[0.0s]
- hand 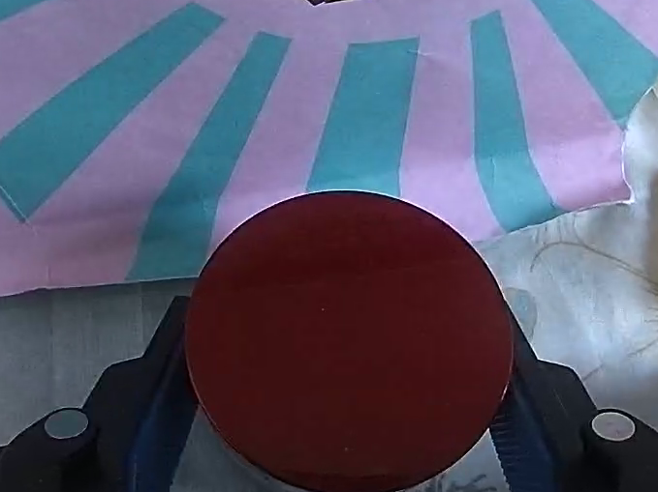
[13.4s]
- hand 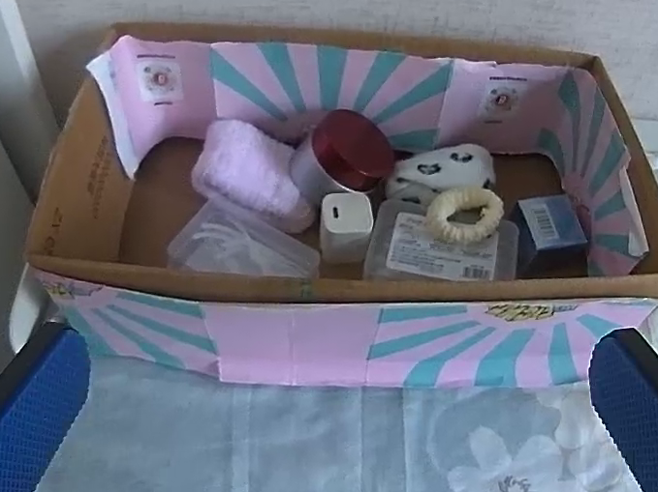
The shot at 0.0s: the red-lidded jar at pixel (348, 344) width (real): 0.05 m
